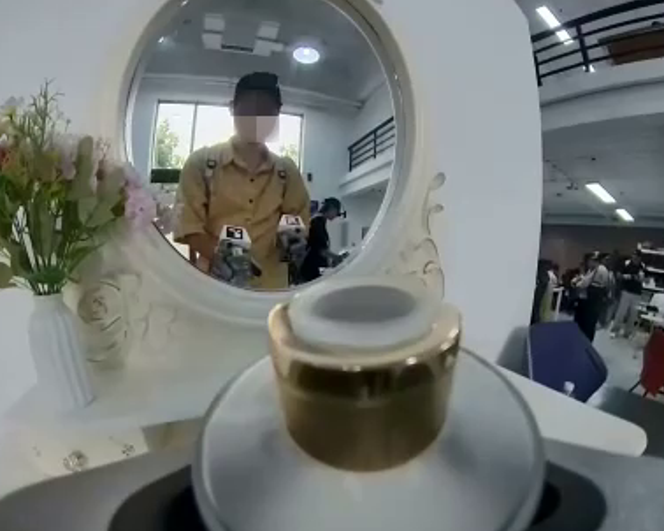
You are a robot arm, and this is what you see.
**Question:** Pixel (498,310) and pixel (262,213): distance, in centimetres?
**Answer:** 65.7 cm.

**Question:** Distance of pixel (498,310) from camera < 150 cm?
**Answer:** Yes.

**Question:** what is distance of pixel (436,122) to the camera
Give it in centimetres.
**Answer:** 47.1 cm.

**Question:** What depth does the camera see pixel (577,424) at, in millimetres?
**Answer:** 283 mm.

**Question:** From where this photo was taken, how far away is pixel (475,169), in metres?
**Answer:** 0.542 m.

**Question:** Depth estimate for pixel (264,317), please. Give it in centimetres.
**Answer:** 38.2 cm.

